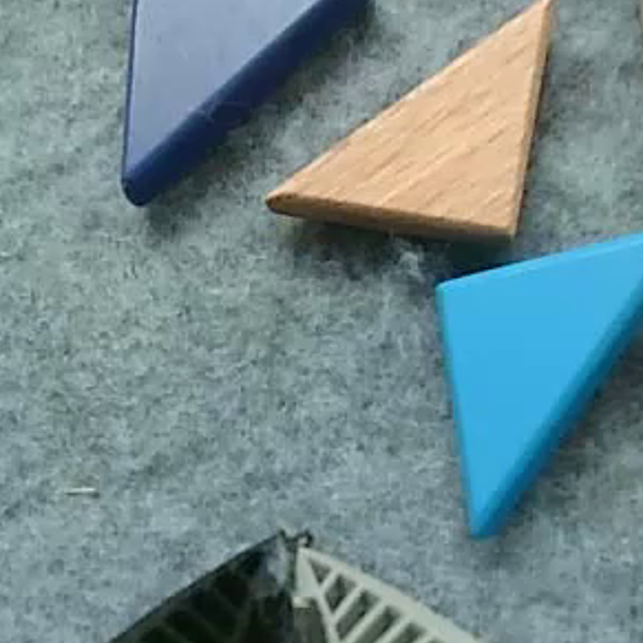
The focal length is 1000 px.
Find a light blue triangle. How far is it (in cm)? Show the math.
Position in the image: (535, 354)
Edge pixels: (442, 283), (597, 388)
Size in the image = sqrt((597 - 442)**2 + (388 - 283)**2) = 187 px
Real size ~ 2.4 cm
Distance = focal length * real size / size in the image = 1000 * 2.4 / 187 = 12.8 cm
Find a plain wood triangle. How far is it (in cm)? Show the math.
Position in the image: (445, 142)
Edge pixels: (407, 94), (511, 240)
Size in the image = sqrt((511 - 407)**2 + (240 - 94)**2) = 179 px
Real size ~ 2.4 cm
Distance = focal length * real size / size in the image = 1000 * 2.4 / 179 = 13.4 cm
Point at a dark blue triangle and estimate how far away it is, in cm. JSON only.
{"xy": [222, 12], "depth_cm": 13.9}
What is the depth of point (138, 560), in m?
0.14
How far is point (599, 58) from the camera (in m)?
0.14
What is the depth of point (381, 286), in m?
0.14
